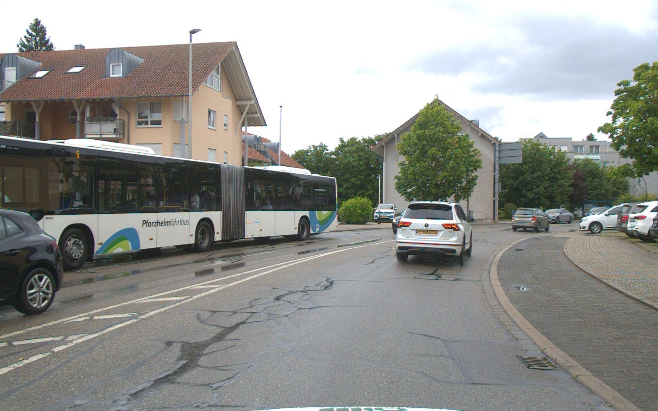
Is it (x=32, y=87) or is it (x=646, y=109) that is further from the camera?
(x=32, y=87)

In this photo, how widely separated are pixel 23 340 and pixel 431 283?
302 inches

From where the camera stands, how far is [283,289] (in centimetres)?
1005

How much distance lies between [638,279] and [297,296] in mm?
7013

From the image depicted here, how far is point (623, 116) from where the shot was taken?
111ft

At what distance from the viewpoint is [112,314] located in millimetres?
7626

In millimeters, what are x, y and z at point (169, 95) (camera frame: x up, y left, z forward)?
(6593, 10656, 35852)

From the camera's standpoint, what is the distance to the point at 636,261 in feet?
48.5

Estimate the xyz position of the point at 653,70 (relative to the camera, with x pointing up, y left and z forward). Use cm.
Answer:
(837, -2115, 3674)

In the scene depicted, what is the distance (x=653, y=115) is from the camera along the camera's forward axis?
116 feet

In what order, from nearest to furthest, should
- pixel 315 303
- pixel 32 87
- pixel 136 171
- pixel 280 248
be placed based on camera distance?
1. pixel 315 303
2. pixel 136 171
3. pixel 280 248
4. pixel 32 87

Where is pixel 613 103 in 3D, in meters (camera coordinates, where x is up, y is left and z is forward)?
(6.21, -18.41, 36.49)

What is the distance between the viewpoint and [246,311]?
8.03 m

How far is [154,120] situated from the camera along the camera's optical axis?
1483 inches

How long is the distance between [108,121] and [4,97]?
8577 mm

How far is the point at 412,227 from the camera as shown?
14248mm

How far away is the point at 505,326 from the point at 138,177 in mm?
11772

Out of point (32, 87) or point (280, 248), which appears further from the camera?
point (32, 87)

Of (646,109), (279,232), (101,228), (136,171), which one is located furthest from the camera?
(646,109)

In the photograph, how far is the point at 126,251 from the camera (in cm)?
1419

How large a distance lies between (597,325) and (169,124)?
3399 centimetres

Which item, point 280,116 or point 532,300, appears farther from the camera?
point 280,116

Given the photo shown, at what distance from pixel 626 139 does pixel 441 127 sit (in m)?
16.8
